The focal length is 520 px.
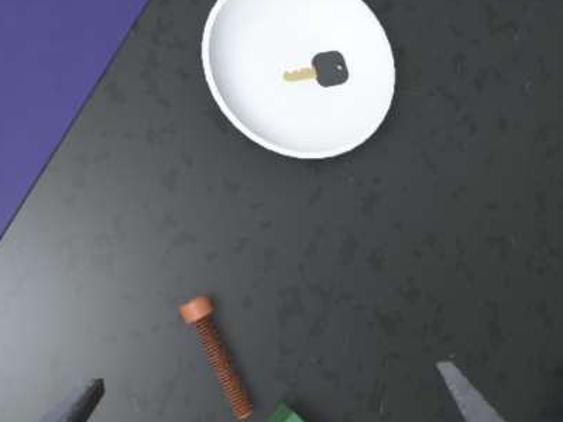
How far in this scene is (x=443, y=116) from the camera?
0.338 m

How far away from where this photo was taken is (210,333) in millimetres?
269

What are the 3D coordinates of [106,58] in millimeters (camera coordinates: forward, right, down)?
(1157, -379, -333)

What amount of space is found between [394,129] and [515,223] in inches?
4.12

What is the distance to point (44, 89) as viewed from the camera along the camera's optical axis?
1.115 m

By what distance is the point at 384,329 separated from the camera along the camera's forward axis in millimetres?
305

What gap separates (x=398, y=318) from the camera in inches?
12.13

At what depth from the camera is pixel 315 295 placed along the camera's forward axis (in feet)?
0.976

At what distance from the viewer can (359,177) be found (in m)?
0.316

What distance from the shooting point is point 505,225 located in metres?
0.337

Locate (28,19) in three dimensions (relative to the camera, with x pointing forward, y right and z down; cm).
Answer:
(112.9, -53.1, -40.6)

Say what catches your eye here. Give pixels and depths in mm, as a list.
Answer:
- bowl (288,38): 314 mm
- key (322,69): 311 mm
- bolt (218,353): 269 mm
